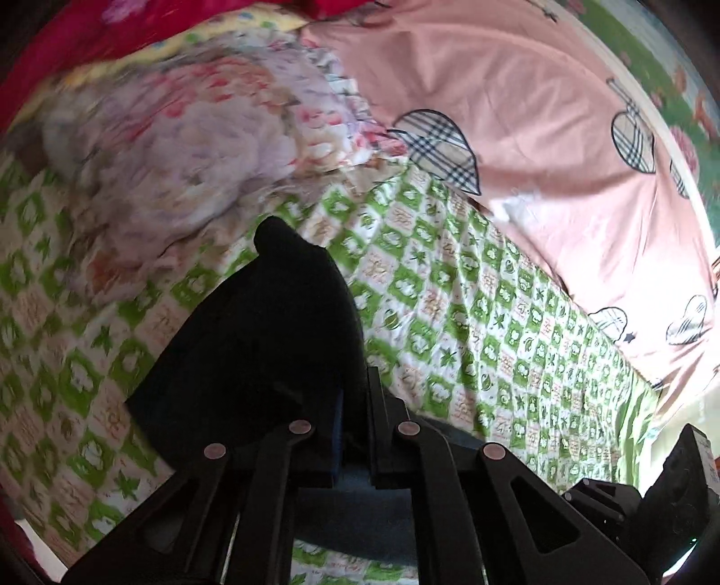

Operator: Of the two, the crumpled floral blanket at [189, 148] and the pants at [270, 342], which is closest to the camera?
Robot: pants
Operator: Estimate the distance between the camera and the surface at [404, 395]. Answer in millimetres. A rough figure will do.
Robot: 271
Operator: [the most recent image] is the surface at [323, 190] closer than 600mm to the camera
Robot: Yes.
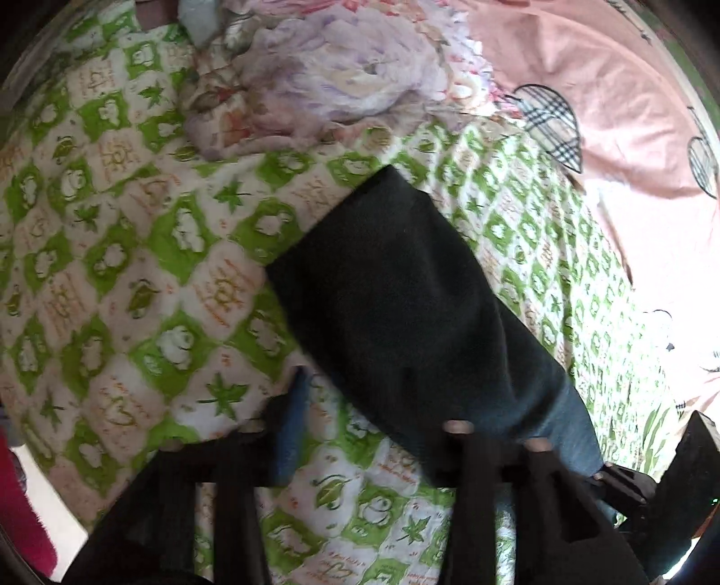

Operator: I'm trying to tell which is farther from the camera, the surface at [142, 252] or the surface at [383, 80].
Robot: surface at [383, 80]
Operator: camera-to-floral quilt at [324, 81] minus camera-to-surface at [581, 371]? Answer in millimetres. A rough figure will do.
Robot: -106
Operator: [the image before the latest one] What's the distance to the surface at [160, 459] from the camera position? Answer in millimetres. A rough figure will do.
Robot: 148
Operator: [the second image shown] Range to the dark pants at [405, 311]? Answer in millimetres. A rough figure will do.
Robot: 157
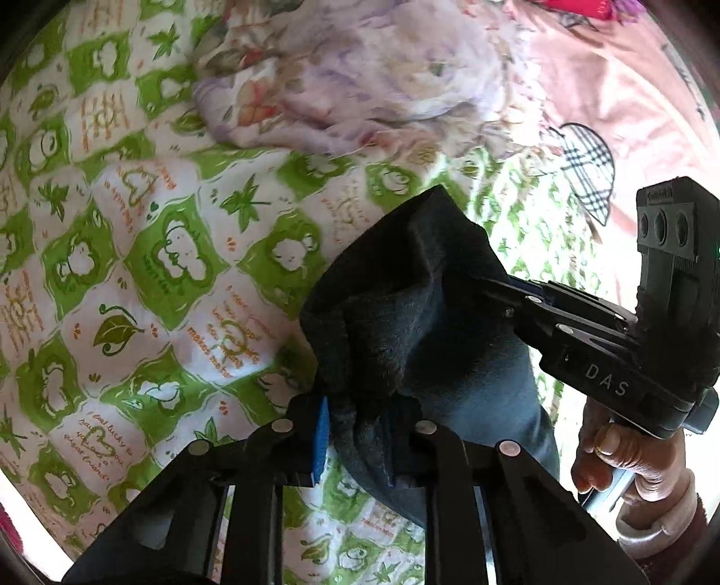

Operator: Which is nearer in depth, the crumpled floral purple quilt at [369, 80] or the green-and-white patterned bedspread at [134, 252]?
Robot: green-and-white patterned bedspread
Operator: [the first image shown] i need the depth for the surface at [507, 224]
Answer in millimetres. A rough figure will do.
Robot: 406
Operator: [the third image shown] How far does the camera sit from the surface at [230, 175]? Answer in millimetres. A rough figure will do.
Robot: 107
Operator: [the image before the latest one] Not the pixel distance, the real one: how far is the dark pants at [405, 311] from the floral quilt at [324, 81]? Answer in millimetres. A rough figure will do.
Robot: 186
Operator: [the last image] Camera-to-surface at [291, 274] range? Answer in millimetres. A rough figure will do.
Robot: 131
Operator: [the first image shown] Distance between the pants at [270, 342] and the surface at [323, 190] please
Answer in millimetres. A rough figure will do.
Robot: 244
